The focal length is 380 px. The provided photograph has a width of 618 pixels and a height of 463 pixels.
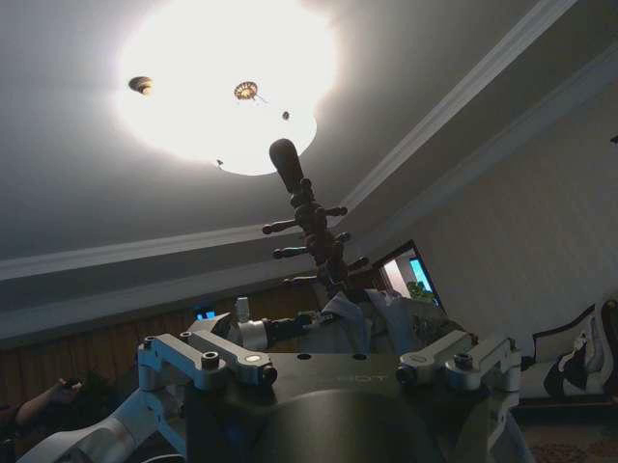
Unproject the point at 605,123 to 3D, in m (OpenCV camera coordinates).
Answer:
(2.389, -0.875, 2.964)

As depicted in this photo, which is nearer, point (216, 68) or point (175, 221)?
point (216, 68)

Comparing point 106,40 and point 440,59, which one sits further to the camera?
point 440,59

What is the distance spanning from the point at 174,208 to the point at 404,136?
203.6cm

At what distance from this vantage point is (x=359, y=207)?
4.157 metres

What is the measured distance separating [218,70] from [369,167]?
2.067m

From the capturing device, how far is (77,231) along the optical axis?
2.862 metres

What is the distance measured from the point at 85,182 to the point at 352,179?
2331 mm

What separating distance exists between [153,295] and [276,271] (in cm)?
158.0

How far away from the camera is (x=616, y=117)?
2.905 metres

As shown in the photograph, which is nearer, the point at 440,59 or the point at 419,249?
the point at 440,59

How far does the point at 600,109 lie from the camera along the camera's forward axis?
9.781 ft

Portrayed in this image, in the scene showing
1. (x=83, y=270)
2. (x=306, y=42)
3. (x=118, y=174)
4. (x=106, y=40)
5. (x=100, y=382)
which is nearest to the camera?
(x=106, y=40)

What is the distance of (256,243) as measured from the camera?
4168 millimetres

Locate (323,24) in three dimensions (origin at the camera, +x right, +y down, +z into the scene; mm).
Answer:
(88, -1003, 1792)

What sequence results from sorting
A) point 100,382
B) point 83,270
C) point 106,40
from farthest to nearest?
1. point 100,382
2. point 83,270
3. point 106,40

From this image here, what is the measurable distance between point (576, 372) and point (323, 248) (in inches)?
108.21

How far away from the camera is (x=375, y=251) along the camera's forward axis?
215.91 inches

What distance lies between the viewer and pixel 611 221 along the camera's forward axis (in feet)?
9.927

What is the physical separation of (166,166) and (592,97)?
3.334 meters

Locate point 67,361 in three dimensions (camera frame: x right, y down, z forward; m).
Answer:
(-2.594, 1.393, 4.088)

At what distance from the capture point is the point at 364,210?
170.76 inches

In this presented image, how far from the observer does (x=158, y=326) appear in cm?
472.5
